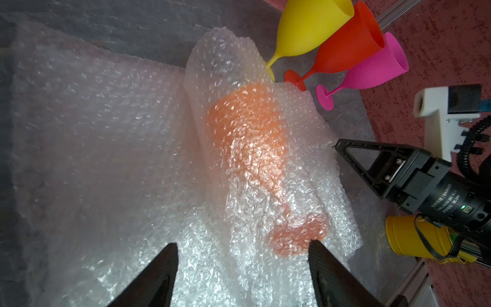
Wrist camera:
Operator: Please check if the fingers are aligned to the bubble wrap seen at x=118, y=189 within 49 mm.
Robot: no
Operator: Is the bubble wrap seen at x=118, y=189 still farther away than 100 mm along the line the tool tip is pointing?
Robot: no
